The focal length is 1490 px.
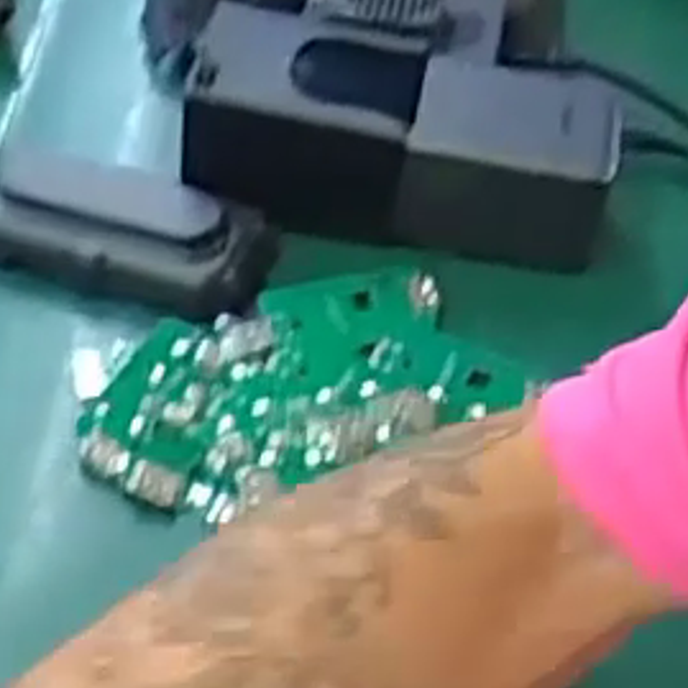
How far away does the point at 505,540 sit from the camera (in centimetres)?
33.4

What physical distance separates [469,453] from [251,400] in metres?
0.166

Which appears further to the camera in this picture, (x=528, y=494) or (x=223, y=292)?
(x=223, y=292)

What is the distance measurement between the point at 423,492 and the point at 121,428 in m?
0.176

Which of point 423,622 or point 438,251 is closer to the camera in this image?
point 423,622

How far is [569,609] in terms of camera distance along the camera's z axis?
1.116 feet

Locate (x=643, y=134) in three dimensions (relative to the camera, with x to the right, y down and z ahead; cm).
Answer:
(12.2, -8.5, 60.9)

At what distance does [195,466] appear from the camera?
19.10 inches

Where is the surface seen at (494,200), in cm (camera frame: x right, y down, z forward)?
(5.6, -5.2, 55.1)

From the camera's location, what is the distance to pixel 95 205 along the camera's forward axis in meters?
0.532

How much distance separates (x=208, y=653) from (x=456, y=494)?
0.067m

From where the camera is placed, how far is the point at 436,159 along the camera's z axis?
1.772 ft

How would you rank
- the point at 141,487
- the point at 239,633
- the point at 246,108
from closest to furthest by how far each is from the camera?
the point at 239,633 → the point at 141,487 → the point at 246,108

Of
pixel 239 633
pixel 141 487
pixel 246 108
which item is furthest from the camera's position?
pixel 246 108

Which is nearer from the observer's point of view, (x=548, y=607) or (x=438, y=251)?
(x=548, y=607)

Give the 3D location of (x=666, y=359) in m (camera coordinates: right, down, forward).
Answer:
(0.072, 0.003, 0.331)

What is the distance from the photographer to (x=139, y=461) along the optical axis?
478 millimetres

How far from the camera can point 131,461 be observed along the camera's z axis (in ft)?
1.565

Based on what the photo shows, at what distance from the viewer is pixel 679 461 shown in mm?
314

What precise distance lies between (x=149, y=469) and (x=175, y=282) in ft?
0.266

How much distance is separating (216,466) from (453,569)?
16.9 cm

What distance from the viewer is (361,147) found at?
1.768ft

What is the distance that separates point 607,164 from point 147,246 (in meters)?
0.165
